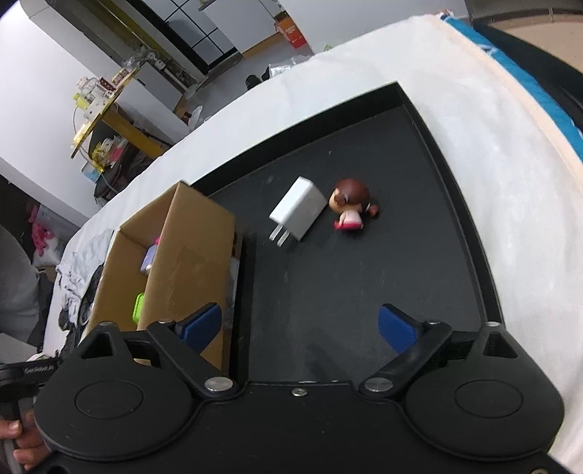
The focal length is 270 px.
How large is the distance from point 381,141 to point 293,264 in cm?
15.4

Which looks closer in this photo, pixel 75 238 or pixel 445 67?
pixel 445 67

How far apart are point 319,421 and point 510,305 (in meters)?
0.159

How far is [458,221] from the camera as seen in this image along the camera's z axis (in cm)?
18.2

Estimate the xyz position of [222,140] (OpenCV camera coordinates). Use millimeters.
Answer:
(-144, -184, 464)

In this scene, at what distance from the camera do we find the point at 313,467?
35 millimetres

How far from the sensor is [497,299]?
120mm

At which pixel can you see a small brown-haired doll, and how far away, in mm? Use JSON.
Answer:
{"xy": [352, 208], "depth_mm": 215}

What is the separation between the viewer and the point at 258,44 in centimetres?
201.0

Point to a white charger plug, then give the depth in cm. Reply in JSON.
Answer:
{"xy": [297, 212], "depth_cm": 23.6}

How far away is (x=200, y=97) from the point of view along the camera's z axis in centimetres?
226.6

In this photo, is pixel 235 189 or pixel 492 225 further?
pixel 235 189

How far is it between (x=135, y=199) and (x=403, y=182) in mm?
666

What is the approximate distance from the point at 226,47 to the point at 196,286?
10.336 ft

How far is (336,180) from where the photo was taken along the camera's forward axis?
10.51 inches

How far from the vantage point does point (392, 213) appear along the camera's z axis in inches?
8.52

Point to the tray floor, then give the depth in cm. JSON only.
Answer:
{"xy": [346, 292], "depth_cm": 20.7}

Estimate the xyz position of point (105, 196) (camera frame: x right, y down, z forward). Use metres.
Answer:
(-1.238, -0.281, 1.388)

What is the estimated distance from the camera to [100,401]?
1.63 inches

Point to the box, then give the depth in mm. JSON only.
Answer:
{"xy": [182, 263], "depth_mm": 205}

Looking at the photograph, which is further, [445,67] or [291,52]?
[291,52]
